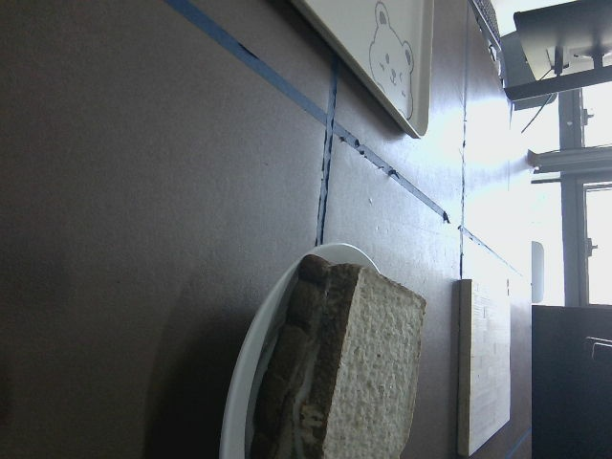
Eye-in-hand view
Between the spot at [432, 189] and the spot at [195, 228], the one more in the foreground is the spot at [195, 228].
